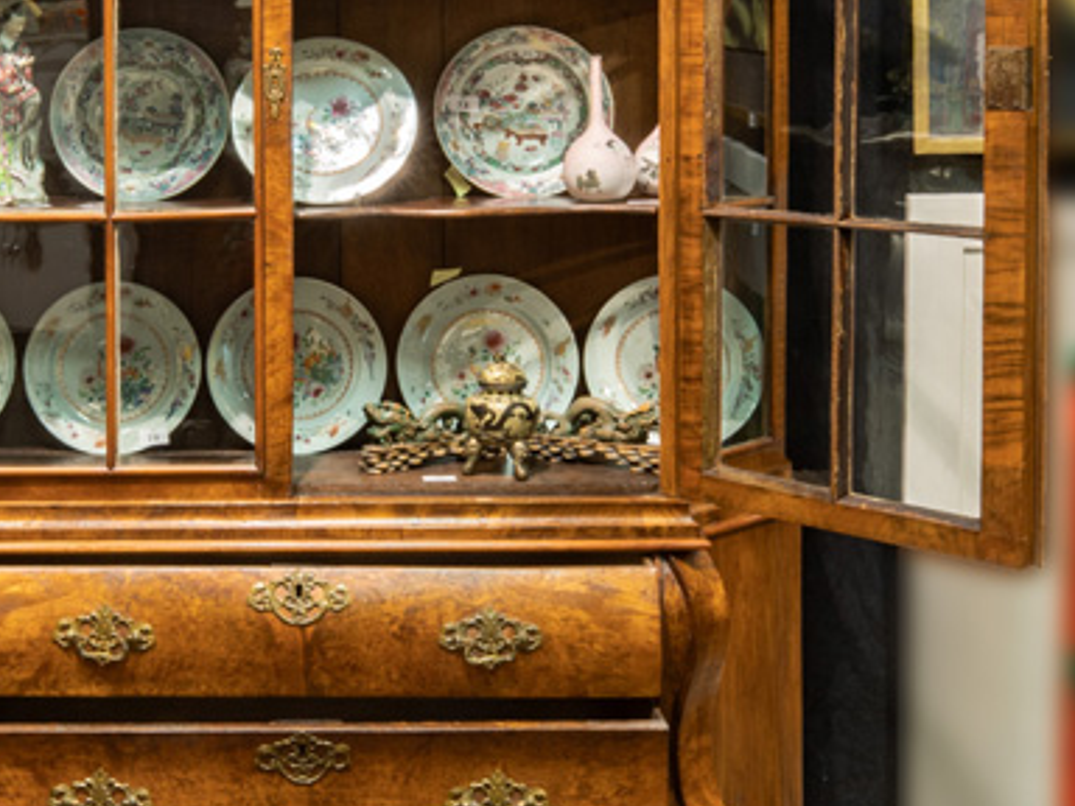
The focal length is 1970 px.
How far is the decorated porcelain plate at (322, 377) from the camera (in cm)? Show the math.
Edge pixels: (205, 365), (387, 365)
Actual span: about 25.8 cm
Apparent span = 387 - 205 = 182 px
Distance = focal length * actual span / apparent span = 1970 * 25.8 / 182 = 279.3 cm
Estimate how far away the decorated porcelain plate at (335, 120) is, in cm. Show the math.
Edge pixels: (229, 118), (419, 118)
Actual span: about 26.6 cm
Apparent span = 419 - 229 = 190 px
Distance = focal length * actual span / apparent span = 1970 * 26.6 / 190 = 275.8 cm
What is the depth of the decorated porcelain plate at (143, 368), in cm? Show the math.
Edge pixels: (24, 368), (201, 368)
Actual span: about 23.5 cm
Apparent span = 201 - 24 = 177 px
Distance = focal length * actual span / apparent span = 1970 * 23.5 / 177 = 261.6 cm
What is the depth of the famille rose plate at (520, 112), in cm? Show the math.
Edge pixels: (514, 25), (514, 197)
Actual span: about 24.2 cm
Apparent span = 197 - 25 = 172 px
Distance = focal length * actual span / apparent span = 1970 * 24.2 / 172 = 277.2 cm
